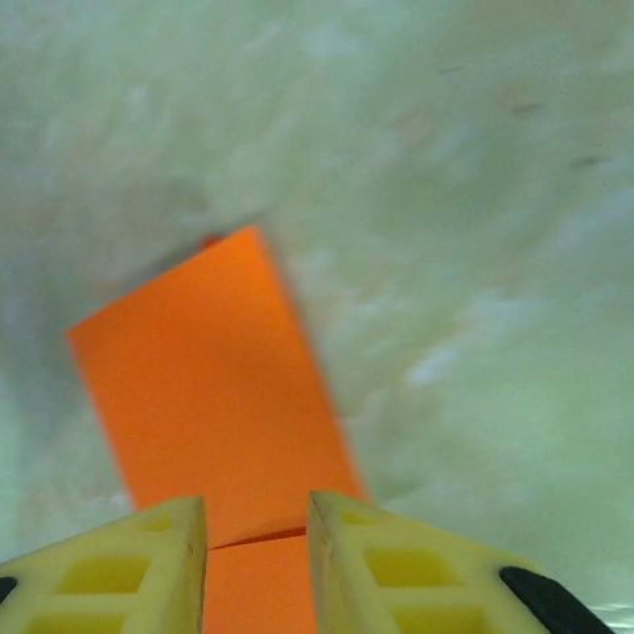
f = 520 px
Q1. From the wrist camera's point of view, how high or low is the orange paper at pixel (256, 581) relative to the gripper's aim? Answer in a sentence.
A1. In the gripper frame, the vertical correction needed to align with the orange paper at pixel (256, 581) is 92 mm down.

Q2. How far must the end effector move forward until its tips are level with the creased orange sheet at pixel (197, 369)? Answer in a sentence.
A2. Only counting the approach direction, the creased orange sheet at pixel (197, 369) is forward of the fingertip plane by 99 mm.

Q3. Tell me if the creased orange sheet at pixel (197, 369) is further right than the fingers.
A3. No.

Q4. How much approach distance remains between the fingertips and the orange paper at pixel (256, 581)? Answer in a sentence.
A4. To be level with the orange paper at pixel (256, 581), the gripper must still advance 59 mm.

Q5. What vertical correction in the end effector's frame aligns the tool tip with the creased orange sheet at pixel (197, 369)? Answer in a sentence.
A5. The up/down offset of the creased orange sheet at pixel (197, 369) from the tool axis, in the gripper's own frame, is 26 mm down.

